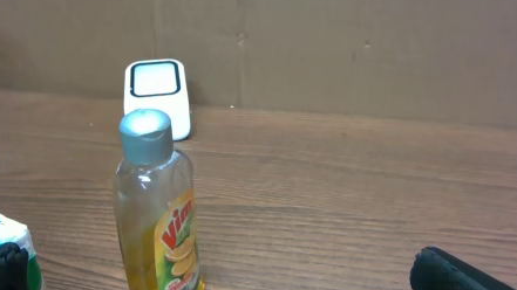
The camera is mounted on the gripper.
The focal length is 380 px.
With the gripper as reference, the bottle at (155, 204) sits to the left.
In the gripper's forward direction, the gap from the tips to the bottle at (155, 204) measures 121 mm.
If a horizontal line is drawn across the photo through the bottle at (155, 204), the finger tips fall below it.
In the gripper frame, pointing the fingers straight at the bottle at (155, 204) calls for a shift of 47 mm to the left and 70 mm down.
